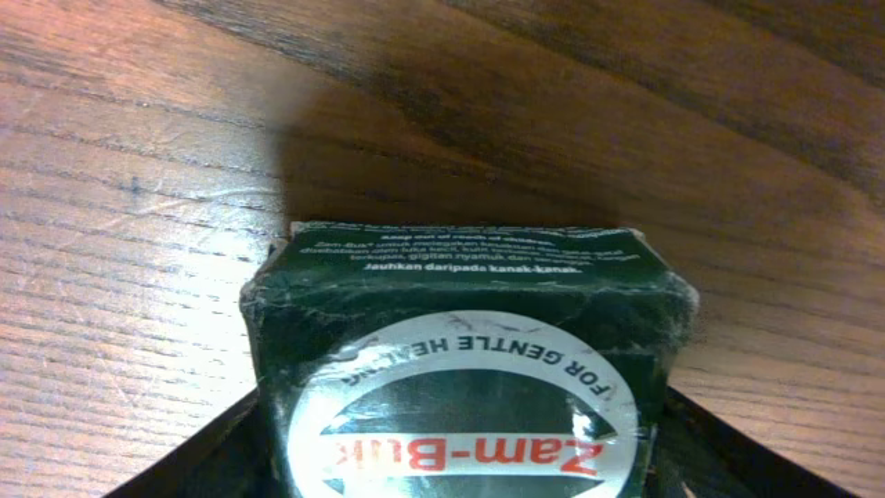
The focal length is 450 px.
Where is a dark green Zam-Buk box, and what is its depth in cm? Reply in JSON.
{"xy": [465, 346], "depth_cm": 6.2}
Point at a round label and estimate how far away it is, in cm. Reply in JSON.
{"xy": [468, 406], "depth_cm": 6.6}
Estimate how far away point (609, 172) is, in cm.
8.1
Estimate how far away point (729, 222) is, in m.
0.085
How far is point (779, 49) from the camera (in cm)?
7.3
